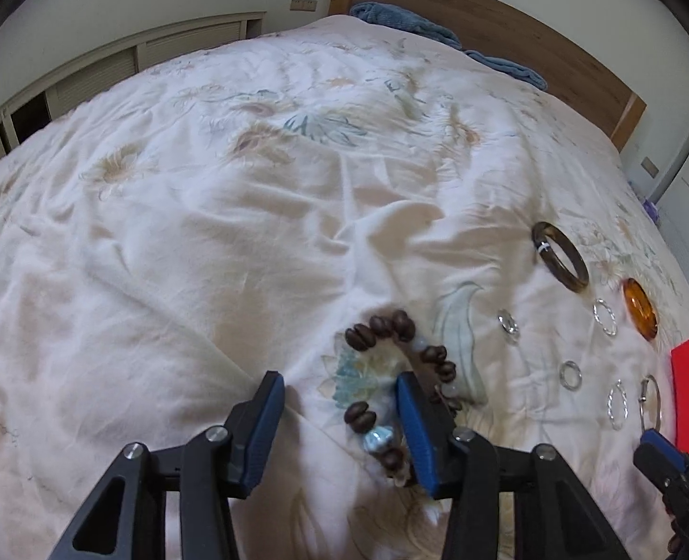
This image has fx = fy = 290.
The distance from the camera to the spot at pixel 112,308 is 0.107 m.
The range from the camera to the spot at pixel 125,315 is 0.106 m.
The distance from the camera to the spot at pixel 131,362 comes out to 0.094 m.
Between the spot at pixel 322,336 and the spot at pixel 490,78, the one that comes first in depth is the spot at pixel 322,336.
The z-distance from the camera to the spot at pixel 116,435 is 0.078 m.
